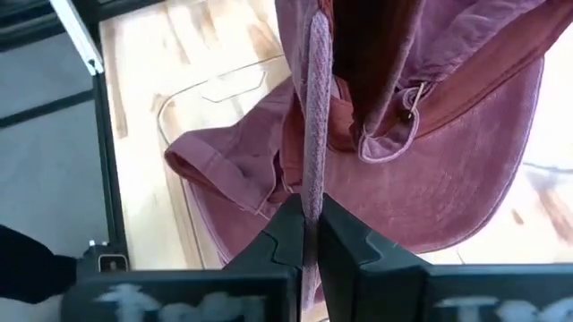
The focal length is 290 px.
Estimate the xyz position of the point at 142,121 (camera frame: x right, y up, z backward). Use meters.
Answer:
(-0.204, 0.057, -0.420)

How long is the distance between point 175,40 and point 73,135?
210 mm

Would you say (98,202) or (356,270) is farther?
(98,202)

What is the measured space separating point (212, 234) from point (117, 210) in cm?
14.2

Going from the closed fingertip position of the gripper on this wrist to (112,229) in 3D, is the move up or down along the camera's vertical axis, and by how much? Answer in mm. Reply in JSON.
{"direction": "down", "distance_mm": 68}

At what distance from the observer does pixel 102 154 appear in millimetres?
406

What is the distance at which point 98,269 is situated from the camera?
0.30 m

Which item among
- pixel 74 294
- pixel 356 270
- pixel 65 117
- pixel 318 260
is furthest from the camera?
pixel 65 117

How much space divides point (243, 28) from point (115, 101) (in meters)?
0.23

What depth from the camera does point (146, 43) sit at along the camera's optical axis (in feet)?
1.54

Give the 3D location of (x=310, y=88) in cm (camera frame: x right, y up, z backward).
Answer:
(0.7, 1.9, -7.9)

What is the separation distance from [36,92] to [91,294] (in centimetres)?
57.3

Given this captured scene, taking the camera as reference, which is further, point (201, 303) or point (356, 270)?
point (356, 270)

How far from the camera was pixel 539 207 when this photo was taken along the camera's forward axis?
13.16 inches

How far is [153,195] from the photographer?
0.38 m

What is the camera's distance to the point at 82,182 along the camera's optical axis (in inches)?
15.54

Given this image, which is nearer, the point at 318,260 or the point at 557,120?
the point at 318,260

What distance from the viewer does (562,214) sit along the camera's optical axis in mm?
329

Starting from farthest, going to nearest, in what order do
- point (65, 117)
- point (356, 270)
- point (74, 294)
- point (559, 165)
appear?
point (65, 117), point (559, 165), point (356, 270), point (74, 294)

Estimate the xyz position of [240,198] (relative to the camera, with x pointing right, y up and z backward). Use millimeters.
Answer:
(-47, -40, -313)

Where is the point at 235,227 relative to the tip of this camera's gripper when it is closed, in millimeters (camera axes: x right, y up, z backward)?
(-65, -56, -217)

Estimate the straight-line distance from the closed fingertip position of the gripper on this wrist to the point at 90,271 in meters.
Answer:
0.29

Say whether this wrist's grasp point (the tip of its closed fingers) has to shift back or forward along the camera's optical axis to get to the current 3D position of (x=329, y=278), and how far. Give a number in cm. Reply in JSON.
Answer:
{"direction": "back", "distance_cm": 2.7}

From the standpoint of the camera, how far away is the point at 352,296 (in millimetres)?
65

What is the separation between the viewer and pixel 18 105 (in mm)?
451

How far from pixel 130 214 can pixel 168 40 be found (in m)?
0.28

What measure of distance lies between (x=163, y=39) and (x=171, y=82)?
0.289 feet
